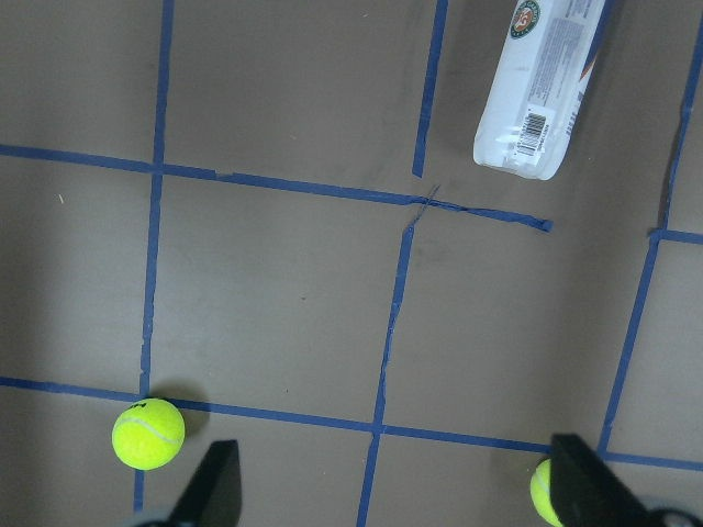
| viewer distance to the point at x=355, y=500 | 54.7 centimeters |
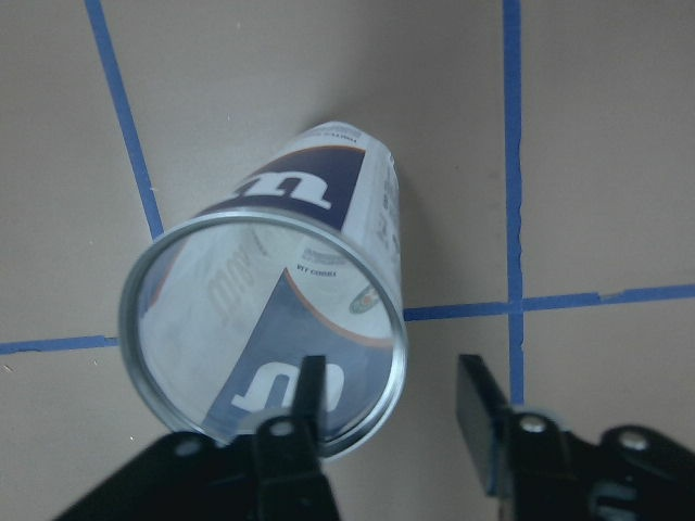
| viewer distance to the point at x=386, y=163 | 27.7 centimeters |
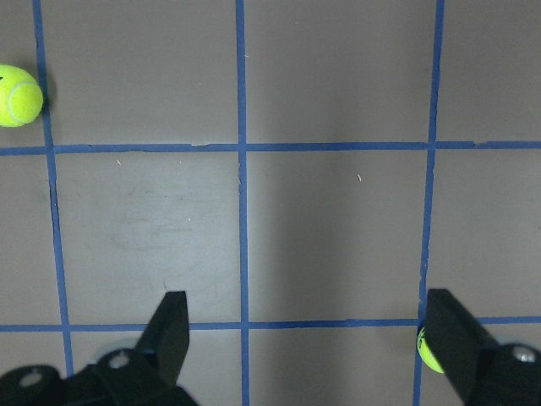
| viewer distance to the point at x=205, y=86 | 48.2 centimeters |
